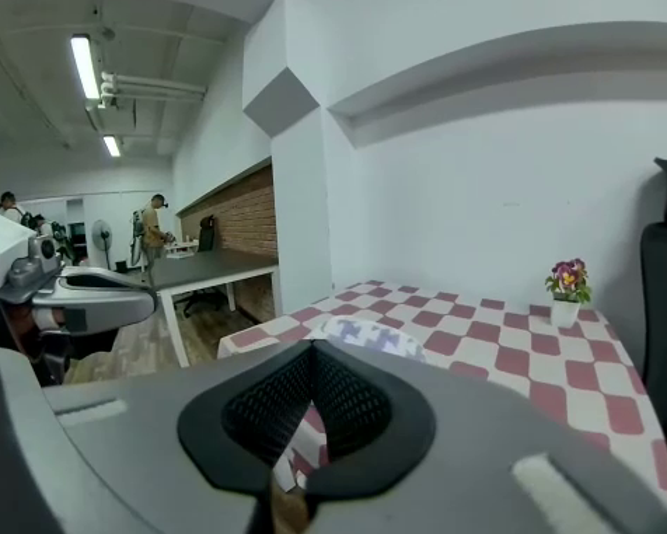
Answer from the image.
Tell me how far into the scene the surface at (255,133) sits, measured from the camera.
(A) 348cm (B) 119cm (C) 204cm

B

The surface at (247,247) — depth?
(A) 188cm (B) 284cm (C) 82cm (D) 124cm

A

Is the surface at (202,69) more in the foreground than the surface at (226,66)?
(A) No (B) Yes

A

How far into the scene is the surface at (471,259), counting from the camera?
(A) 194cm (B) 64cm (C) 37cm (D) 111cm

B

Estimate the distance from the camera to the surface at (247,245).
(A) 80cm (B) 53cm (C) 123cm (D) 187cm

D

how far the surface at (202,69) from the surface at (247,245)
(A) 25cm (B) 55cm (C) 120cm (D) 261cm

D

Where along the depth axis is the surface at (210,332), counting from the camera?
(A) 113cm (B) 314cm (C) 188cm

C

